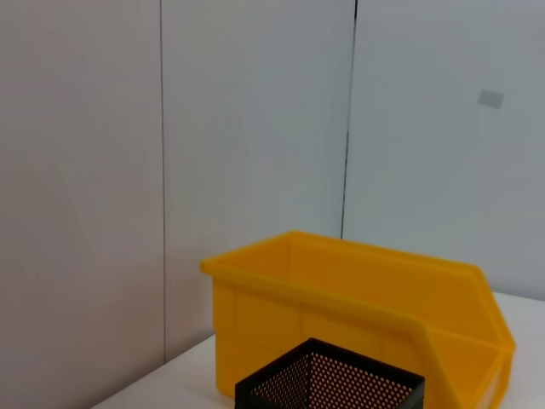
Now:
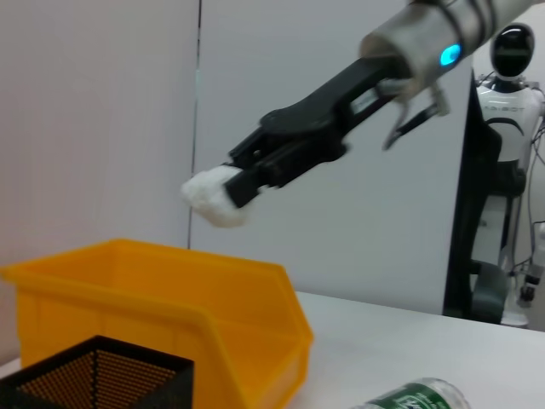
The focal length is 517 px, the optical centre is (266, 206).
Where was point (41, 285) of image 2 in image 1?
[239, 280]
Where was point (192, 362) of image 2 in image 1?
[424, 378]
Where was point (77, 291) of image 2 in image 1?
[275, 288]
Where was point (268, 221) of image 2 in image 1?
[430, 210]
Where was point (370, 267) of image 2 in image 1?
out of view
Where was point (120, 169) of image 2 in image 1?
[284, 159]
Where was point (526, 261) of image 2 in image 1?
out of view
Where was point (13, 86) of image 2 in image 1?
[198, 83]
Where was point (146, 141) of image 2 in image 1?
[306, 129]
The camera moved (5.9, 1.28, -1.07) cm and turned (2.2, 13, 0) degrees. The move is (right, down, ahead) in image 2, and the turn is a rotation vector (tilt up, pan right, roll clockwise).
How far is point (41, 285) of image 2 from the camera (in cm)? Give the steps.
Same point in image 1: (239, 280)
Lens distortion: small
Corrected for the turn = (239, 280) rotated by (-2.2, -13, 0) degrees = (117, 304)
Parallax in x = 117 - 41 = 76 px
Pixels from centre = 117 - 266 = -149 px
Depth = (focal length * move right - pixels from centre * move ahead) / parallax = (517 * 5.9 - (-149) * (-1.07)) / 76 = (3050.3 - 159.43) / 76 = 2890.87 / 76 = 38.0 cm
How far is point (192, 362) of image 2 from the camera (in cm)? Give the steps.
Same point in image 1: (424, 378)
Lens distortion: small
Corrected for the turn = (424, 378) rotated by (-2.2, -13, 0) degrees = (303, 393)
Parallax in x = 303 - 192 = 111 px
Pixels from centre = 303 - 266 = 37 px
Depth = (focal length * move right - pixels from centre * move ahead) / parallax = (517 * 5.9 - 37 * (-1.07)) / 111 = (3050.3 - (-39.59)) / 111 = 3089.89 / 111 = 27.8 cm
